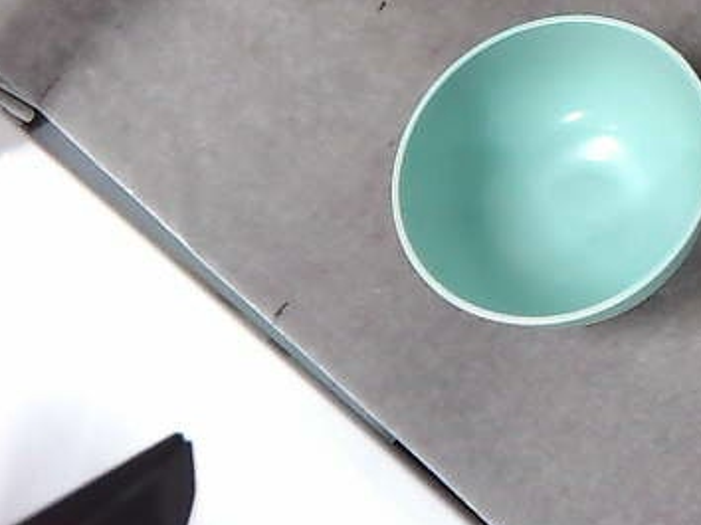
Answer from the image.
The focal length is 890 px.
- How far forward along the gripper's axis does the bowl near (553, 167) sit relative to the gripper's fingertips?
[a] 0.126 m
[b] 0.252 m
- b
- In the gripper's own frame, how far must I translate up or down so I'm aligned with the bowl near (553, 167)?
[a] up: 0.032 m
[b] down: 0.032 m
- b
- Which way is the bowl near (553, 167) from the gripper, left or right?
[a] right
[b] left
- a
